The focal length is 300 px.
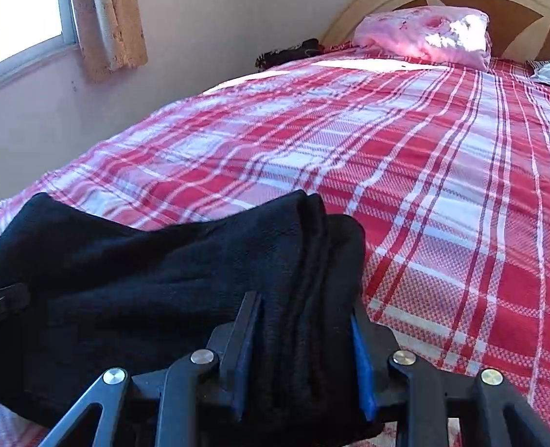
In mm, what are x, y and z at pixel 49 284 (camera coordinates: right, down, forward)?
(-161, 43, 164)

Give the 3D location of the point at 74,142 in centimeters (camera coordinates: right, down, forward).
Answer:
(-93.2, -36.6, 111.2)

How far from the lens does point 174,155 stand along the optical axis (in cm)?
37.2

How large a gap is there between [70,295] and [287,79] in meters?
0.670

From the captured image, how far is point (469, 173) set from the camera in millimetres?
252

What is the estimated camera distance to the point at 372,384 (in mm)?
67

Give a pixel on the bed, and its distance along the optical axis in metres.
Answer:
(491, 227), 0.191 metres

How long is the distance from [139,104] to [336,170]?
4.570 feet

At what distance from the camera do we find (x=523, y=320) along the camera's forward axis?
12.5 cm

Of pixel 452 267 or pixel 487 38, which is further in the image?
pixel 487 38

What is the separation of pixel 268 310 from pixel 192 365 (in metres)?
0.047

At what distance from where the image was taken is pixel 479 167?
0.856ft

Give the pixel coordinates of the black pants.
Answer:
(151, 276)

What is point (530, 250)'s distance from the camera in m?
0.165

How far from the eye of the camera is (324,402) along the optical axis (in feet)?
0.290

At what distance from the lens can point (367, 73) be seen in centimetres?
66.9

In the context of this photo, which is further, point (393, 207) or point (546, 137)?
point (546, 137)

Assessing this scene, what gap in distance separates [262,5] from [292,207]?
195.7 cm

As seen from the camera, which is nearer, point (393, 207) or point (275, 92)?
point (393, 207)
